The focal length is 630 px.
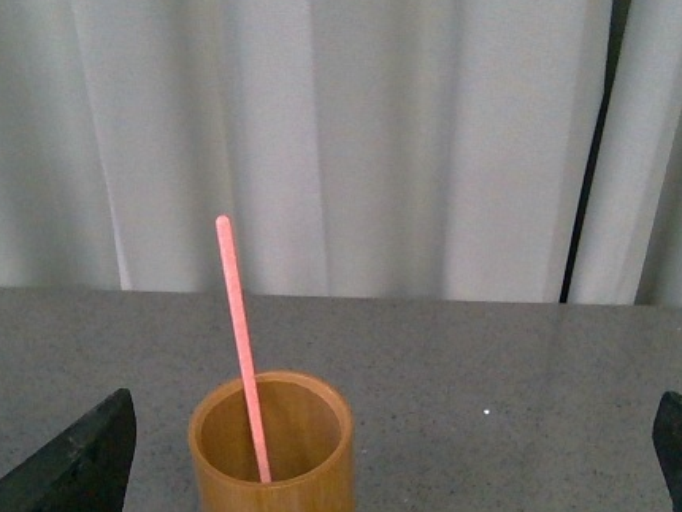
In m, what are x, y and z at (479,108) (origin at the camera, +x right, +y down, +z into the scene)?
(0.120, -0.128, 0.550)

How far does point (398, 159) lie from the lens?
1.941ft

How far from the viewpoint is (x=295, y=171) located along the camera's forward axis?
0.585 metres

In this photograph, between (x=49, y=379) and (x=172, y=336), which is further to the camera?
(x=172, y=336)

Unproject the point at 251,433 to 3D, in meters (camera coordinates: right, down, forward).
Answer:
(-0.050, 0.098, 0.346)

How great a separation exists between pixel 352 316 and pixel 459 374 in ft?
0.416

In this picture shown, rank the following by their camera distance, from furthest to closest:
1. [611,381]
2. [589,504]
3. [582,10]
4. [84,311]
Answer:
[84,311] → [611,381] → [582,10] → [589,504]

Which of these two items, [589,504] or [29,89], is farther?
[29,89]

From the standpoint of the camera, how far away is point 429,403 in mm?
510

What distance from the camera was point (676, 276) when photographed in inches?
25.36

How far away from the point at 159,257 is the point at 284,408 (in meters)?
0.346

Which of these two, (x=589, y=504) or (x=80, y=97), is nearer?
(x=589, y=504)

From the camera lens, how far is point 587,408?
1.654 ft

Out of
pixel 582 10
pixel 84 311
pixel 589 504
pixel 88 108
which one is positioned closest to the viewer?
pixel 589 504

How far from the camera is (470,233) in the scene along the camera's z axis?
2.015ft

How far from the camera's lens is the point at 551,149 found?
1.836ft

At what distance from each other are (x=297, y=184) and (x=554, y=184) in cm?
23.5

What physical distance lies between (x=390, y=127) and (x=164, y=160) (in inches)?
8.37

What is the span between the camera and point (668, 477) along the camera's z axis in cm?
9.7

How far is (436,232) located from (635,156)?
19.1cm

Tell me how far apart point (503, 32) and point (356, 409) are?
32.7cm

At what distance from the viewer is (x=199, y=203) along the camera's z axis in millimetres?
623

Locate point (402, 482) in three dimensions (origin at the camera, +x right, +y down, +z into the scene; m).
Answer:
(0.042, 0.159, 0.439)
